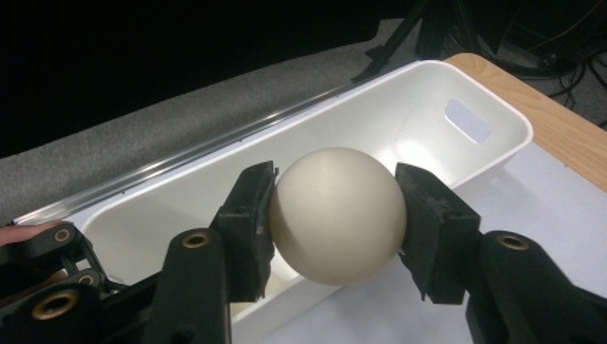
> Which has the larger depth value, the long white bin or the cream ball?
The long white bin
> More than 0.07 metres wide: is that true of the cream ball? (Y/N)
N
